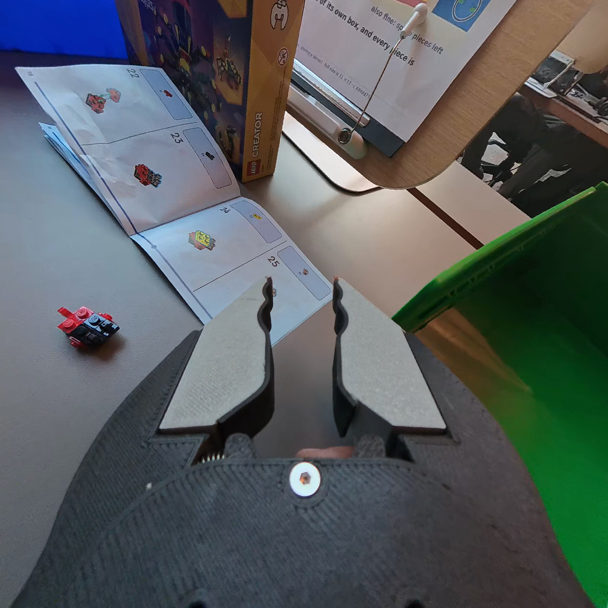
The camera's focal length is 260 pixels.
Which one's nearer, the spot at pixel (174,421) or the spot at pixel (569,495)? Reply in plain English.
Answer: In the comparison between the spot at pixel (174,421) and the spot at pixel (569,495), the closer to the camera is the spot at pixel (174,421).
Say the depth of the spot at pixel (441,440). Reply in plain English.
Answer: The camera is separated from the spot at pixel (441,440) by 6.1 cm.
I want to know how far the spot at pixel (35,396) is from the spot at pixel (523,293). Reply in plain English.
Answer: Straight-line distance, the spot at pixel (35,396) to the spot at pixel (523,293): 41.3 cm.
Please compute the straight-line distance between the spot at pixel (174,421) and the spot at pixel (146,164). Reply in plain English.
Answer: Going straight from the spot at pixel (174,421) to the spot at pixel (146,164) covers 21.9 cm.
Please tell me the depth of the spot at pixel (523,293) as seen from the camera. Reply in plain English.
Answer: The z-distance from the camera to the spot at pixel (523,293) is 28.2 cm.
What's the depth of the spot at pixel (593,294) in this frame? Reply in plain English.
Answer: In this image, the depth of the spot at pixel (593,294) is roughly 25.4 cm.
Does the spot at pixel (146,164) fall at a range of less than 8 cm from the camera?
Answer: no
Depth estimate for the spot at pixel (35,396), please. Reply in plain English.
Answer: The depth at the spot at pixel (35,396) is 13.0 cm.
